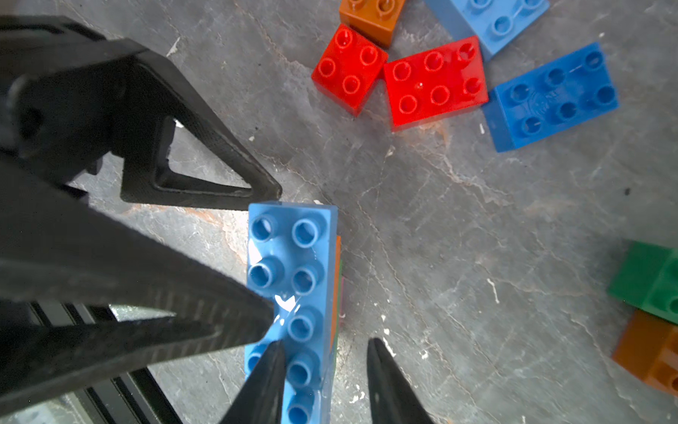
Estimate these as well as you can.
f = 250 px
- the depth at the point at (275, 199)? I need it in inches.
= 5.2
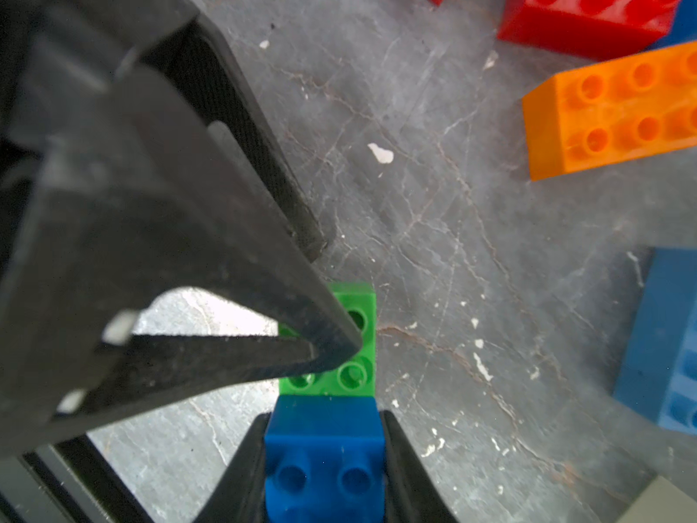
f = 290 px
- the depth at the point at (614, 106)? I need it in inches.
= 4.3
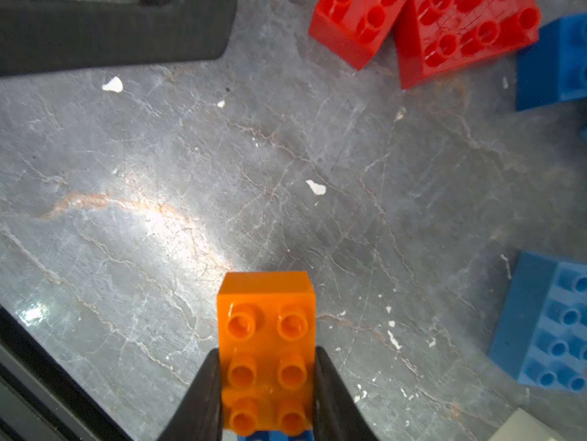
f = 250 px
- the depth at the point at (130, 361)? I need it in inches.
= 5.6
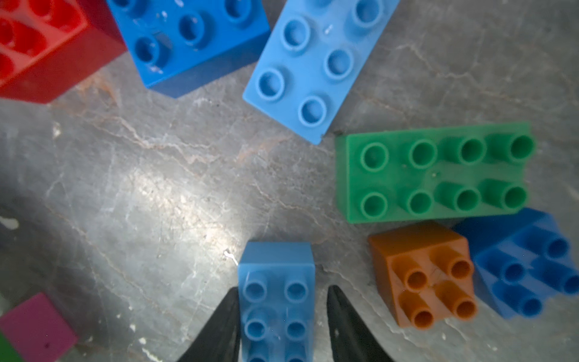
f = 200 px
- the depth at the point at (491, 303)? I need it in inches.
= 3.5
